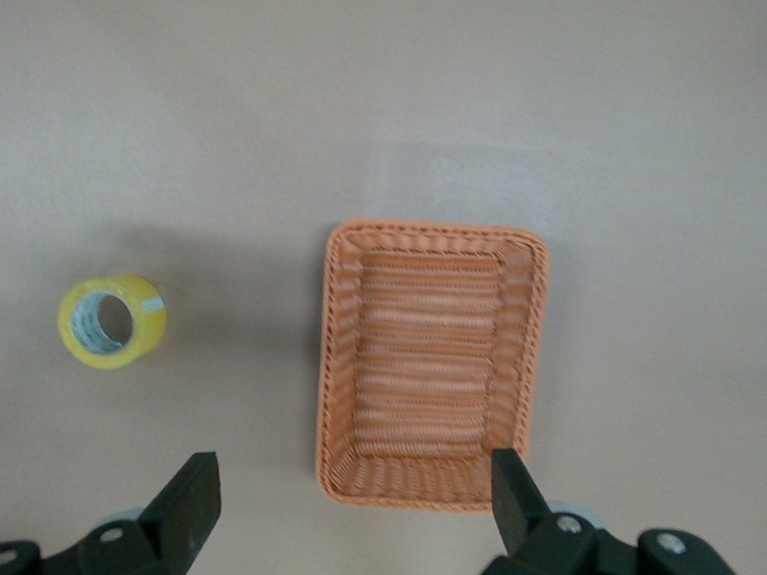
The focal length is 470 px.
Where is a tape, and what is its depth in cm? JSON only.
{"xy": [100, 350], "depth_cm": 55.8}
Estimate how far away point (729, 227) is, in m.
0.556
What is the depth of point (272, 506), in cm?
62.3
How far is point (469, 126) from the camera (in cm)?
54.9
